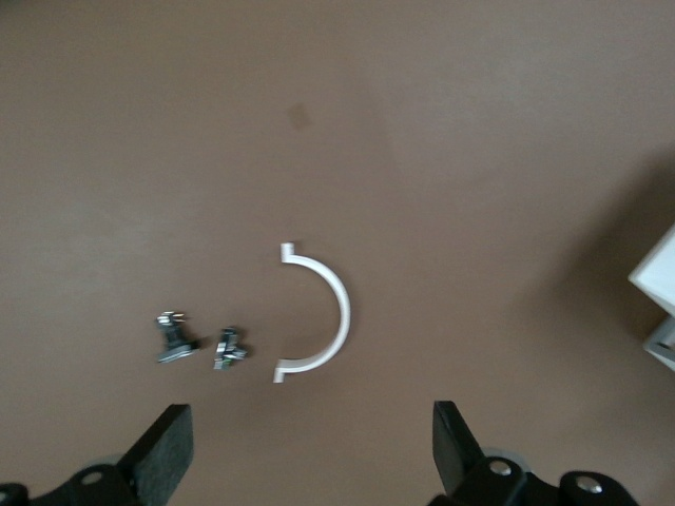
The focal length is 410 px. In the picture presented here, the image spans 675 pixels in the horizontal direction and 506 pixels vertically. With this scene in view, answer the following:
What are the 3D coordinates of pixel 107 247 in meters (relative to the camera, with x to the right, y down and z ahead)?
(-0.328, -0.015, 0.569)

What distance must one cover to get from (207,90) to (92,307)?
347 mm

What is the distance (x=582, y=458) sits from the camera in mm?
589

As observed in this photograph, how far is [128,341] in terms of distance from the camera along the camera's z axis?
1.927 ft

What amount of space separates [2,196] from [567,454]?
2.898 ft

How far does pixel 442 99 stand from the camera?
0.527 meters

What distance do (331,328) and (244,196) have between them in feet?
0.715

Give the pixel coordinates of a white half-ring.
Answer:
[344, 314]

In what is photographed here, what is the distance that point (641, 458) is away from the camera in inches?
23.08

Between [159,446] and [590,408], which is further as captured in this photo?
[590,408]

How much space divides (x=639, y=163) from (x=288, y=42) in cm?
48.3

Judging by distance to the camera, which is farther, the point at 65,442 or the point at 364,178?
the point at 65,442

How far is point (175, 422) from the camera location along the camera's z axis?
0.135 meters

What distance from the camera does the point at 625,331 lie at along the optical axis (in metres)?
0.560

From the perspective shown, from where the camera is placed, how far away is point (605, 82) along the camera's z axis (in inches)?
20.34

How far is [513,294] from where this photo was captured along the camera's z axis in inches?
22.02

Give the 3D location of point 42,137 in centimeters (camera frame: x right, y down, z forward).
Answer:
(-40.5, -16.3, 55.0)

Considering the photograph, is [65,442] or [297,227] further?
[65,442]
